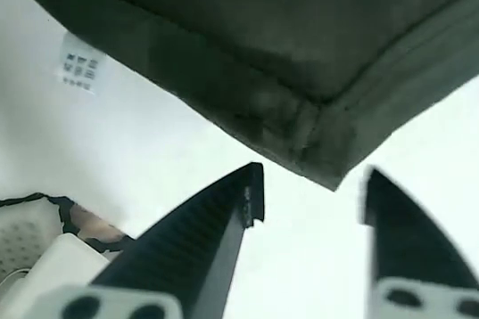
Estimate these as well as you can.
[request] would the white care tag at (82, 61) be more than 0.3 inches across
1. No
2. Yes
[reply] 2
